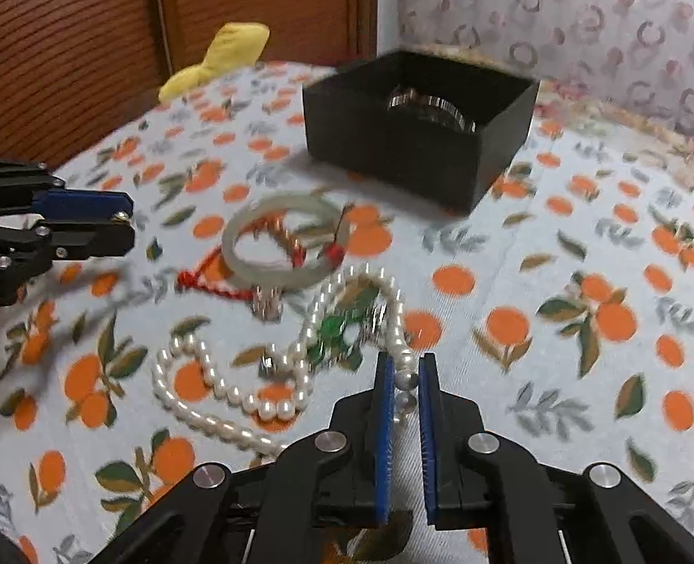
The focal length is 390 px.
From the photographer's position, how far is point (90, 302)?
0.198 meters

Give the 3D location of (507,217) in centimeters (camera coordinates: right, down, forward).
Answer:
(9.6, -3.9, 22.0)

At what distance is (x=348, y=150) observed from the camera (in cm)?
24.7

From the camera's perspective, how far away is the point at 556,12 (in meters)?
1.382

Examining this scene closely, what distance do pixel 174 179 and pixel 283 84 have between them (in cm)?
19.7

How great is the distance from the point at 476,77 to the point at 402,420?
0.265 metres

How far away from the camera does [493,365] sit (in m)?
0.157

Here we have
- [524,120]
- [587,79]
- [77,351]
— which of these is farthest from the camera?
[587,79]

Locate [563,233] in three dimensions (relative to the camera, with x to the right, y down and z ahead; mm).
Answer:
(129, -29, 207)

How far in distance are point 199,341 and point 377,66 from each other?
0.247 meters

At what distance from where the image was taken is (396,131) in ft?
0.699

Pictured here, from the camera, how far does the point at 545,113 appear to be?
96.6 centimetres

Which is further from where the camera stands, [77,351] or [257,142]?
[257,142]

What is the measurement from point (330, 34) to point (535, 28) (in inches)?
46.27

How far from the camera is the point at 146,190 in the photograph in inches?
10.68

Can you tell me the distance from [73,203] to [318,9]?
1.176 meters

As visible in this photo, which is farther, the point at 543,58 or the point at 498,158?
the point at 543,58

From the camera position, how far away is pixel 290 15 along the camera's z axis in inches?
37.45

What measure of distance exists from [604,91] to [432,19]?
103.6cm

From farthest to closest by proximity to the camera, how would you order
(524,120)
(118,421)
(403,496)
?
1. (524,120)
2. (118,421)
3. (403,496)

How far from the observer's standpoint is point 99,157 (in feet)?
1.078

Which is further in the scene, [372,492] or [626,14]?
[626,14]

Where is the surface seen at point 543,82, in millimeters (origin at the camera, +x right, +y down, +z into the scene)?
(675, -713, 1128)
